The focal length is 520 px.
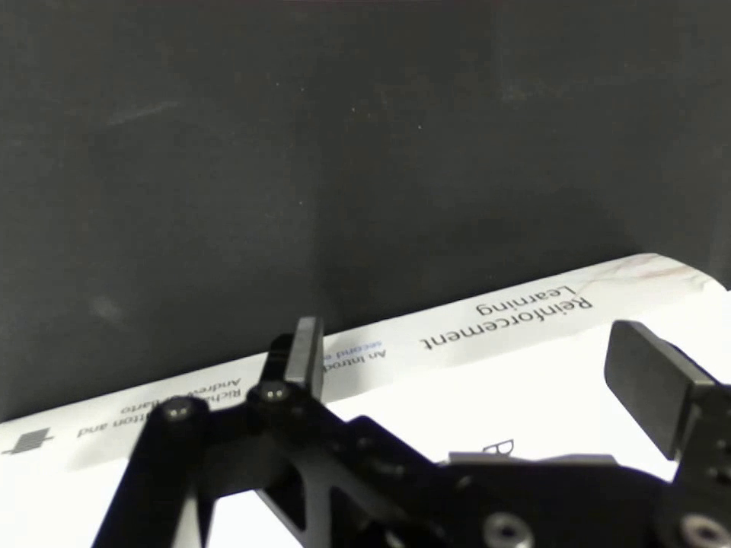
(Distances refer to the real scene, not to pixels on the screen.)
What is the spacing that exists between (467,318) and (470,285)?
0.58 inches

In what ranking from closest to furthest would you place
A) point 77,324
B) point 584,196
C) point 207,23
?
point 207,23 < point 77,324 < point 584,196

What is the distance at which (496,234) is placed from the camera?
188 mm

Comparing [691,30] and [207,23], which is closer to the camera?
[207,23]

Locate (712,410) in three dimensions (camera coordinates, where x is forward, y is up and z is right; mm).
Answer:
(104, -27, 69)

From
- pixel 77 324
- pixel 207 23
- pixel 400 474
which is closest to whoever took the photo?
pixel 400 474

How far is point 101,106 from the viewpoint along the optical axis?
14.4 centimetres

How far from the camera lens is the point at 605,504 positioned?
0.259 ft

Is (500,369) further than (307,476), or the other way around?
(500,369)

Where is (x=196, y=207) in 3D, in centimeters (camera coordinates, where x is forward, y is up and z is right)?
(16.0, 2.1, -5.2)

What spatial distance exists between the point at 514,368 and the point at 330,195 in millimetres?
82

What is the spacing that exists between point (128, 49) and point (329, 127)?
2.31 inches

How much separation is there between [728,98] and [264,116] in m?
0.164

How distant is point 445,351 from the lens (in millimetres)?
172

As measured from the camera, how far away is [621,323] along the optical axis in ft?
0.501

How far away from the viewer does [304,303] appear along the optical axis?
18.0cm

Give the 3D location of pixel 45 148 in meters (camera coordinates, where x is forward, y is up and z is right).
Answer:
(0.145, 0.035, -0.089)

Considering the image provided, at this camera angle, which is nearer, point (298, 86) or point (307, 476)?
point (307, 476)

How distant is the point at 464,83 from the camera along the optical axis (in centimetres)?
16.5

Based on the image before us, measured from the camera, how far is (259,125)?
0.510 ft

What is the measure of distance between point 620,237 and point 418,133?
0.093 metres

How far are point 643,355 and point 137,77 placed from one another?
15.7 cm

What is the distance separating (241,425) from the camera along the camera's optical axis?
110 mm
